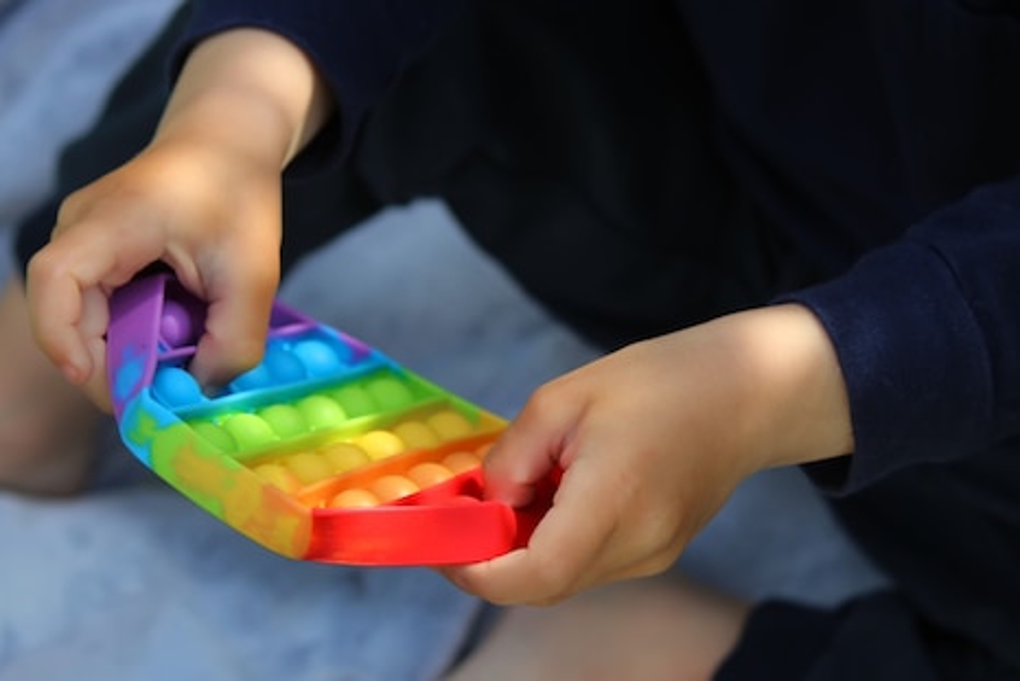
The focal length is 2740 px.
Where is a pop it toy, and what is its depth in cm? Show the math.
Position in the image: (309, 439)
Edges: (112, 355), (528, 535)
Size in the image = √((528 − 112)² + (535 − 355)²) = 453 px
Actual size ≈ 11.5 cm
Depth = focal length × actual size ÷ size in the image = 2740 × 11.5 ÷ 453 = 69.6 cm
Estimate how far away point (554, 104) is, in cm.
90.8
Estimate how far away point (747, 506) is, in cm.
97.6
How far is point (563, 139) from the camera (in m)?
0.915
